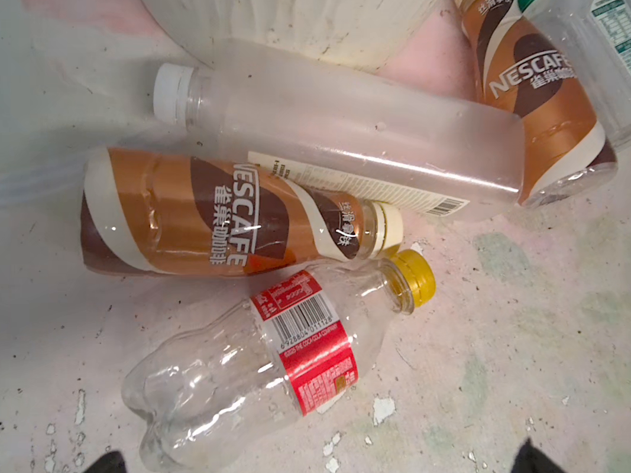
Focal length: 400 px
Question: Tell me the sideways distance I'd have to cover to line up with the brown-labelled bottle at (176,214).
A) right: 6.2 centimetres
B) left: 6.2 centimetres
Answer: B) left: 6.2 centimetres

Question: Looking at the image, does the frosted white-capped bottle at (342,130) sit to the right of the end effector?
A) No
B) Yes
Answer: B) Yes

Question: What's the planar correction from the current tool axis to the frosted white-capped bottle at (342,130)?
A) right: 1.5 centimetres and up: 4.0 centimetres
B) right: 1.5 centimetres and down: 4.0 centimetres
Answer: A) right: 1.5 centimetres and up: 4.0 centimetres

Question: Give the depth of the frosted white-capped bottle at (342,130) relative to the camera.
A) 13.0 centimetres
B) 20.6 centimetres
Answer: B) 20.6 centimetres

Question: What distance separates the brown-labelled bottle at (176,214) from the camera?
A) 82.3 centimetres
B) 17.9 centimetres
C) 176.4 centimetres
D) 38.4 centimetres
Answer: B) 17.9 centimetres

